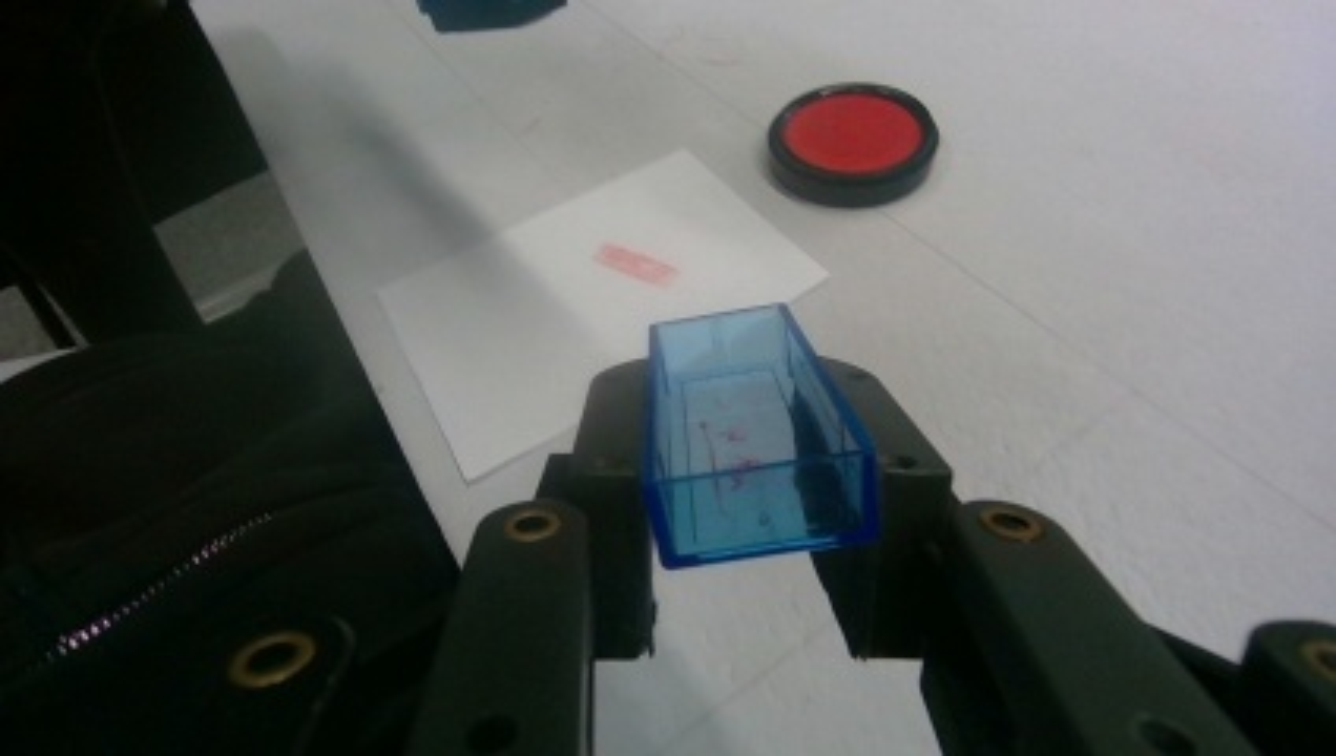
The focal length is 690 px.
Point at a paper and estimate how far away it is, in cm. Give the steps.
Position in the image: (527, 313)
Endpoints: (423, 386), (761, 217)
Apparent span = √((761 - 423)² + (386 - 217)²) = 378 px
Real span ≈ 14.5 cm
Distance from the camera = focal length · real span / apparent span = 690 · 14.5 / 378 = 26.5 cm
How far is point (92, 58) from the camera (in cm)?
36.7
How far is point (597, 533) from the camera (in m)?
0.08
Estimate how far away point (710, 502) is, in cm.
7.5
